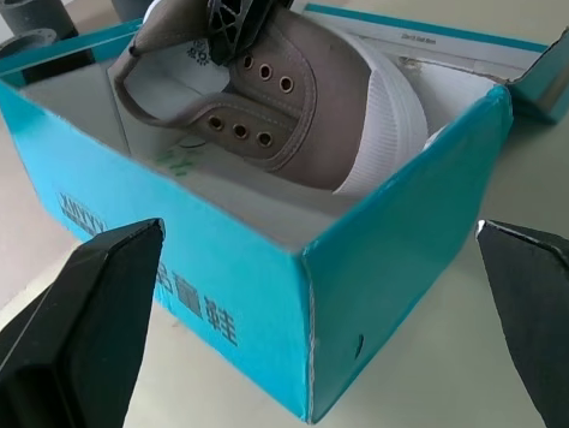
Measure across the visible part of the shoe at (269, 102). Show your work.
Real size ≈ 7.0 cm
Edges: (246, 160), (303, 18)
Apparent size = sqrt((303 - 246)^2 + (160 - 18)^2) = 153 px
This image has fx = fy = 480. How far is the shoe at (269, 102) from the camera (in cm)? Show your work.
Distance from the camera = focal length * real size / apparent size = 480 * 7.0 / 153 = 22.0 cm
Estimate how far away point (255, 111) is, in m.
0.22
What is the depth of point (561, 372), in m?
0.07
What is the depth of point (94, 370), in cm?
6.6
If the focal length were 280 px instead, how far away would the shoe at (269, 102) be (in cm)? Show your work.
Distance from the camera = focal length * real size / apparent size = 280 * 7.0 / 153 = 12.8 cm
